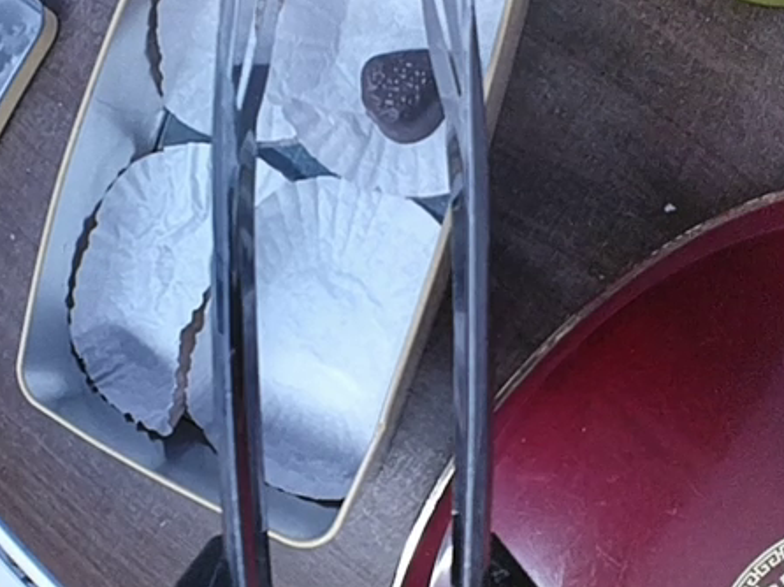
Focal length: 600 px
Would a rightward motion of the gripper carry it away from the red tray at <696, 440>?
No
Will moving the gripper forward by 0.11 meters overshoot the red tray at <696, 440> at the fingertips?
Yes
